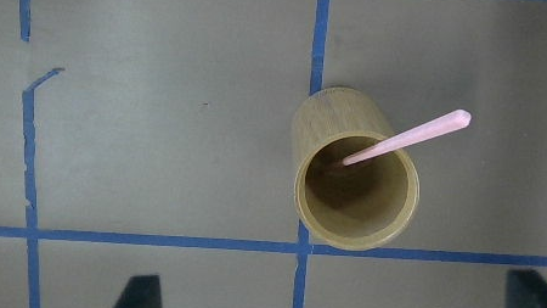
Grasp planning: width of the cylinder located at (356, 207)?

Approximately 7.6 centimetres

